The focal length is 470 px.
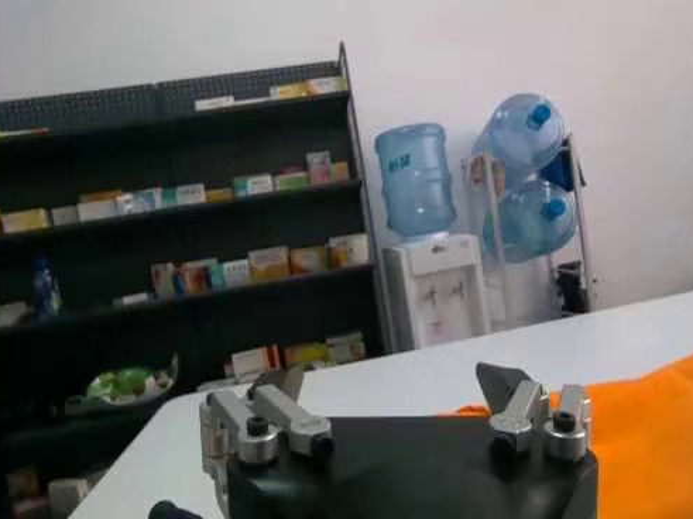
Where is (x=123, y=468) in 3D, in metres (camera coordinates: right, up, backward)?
(-0.224, -0.211, -0.475)

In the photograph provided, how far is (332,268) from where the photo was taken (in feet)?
6.059

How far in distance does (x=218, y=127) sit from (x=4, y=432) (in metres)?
1.321

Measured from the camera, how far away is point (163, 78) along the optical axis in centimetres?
189.4

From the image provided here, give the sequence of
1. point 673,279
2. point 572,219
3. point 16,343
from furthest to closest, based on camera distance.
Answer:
point 673,279 > point 16,343 > point 572,219

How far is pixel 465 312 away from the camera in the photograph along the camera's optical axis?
166.9 centimetres

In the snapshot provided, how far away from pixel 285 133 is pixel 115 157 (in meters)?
0.672

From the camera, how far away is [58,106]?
1.864m

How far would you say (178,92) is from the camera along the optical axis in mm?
1896

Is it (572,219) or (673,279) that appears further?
(673,279)

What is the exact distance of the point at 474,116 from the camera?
2.006 m

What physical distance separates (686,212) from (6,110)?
2985mm

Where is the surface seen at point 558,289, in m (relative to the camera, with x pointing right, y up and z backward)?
(0.961, -0.137, -2.044)

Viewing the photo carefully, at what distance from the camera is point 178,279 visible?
6.091 ft

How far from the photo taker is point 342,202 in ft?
6.385

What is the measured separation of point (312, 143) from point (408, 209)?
1.730 ft

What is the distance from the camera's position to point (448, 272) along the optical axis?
1630 mm

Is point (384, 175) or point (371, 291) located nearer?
point (384, 175)

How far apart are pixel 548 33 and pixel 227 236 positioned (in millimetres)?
1657

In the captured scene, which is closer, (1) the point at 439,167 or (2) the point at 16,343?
(1) the point at 439,167

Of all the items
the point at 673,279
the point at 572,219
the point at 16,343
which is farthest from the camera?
the point at 673,279

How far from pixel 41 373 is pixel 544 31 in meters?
2.540

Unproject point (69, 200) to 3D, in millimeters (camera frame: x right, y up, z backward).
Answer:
(-1078, 228, -1868)
